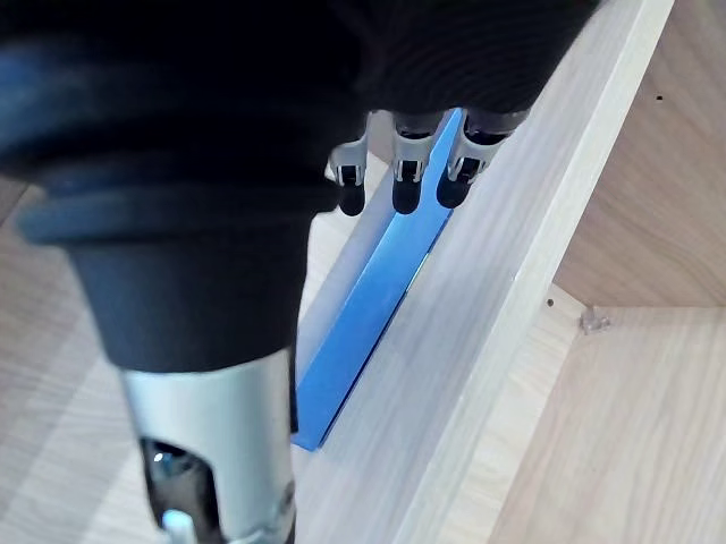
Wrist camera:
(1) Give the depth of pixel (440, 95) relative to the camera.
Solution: 7.0cm
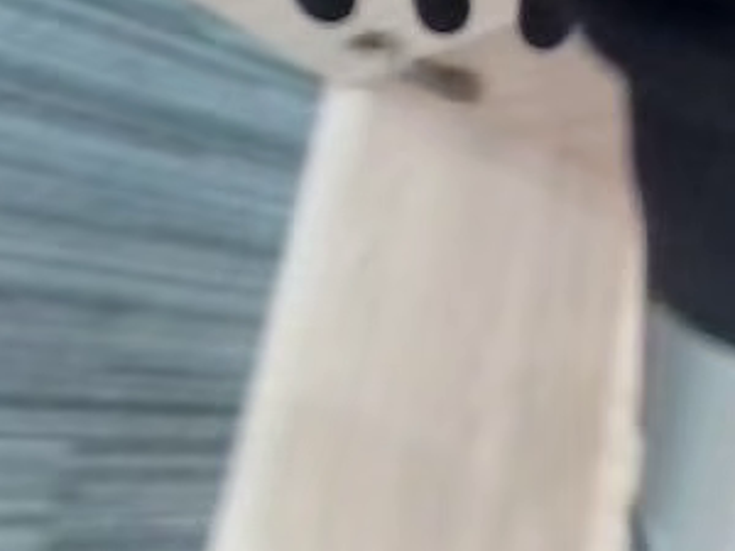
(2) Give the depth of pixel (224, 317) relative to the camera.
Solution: 64.8cm
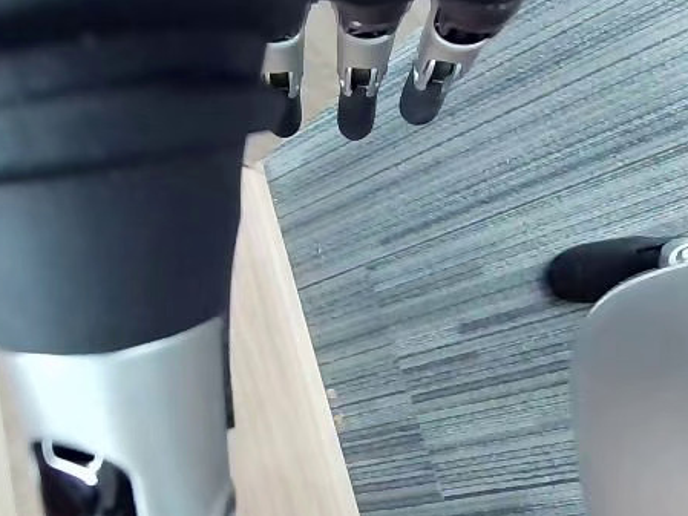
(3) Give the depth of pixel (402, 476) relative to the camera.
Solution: 63.1cm
